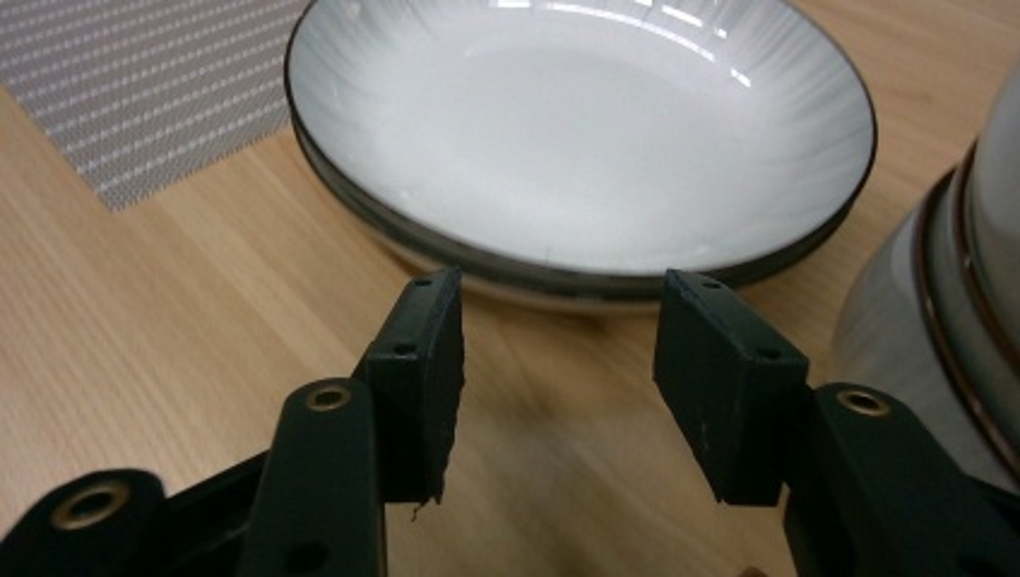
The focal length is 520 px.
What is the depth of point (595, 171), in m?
0.175
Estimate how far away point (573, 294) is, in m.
0.116
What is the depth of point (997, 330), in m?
0.070
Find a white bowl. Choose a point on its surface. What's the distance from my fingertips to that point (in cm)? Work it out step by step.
Where the fingertips would meet: pixel (550, 318), depth ≈ 11.2 cm
White bowl: pixel (578, 145), depth ≈ 18.2 cm
Forward = object depth - fingertip depth = 18.2 - 11.2 = 7.0 cm
Right of the fingertips ≈ 1.5 cm
Down from the fingertips ≈ -5.6 cm
Straight-line distance = sqrt(forward^2 + right^2 + down^2) = sqrt(7.0^2 + 1.5^2 + (-5.6)^2) = 9.1 cm
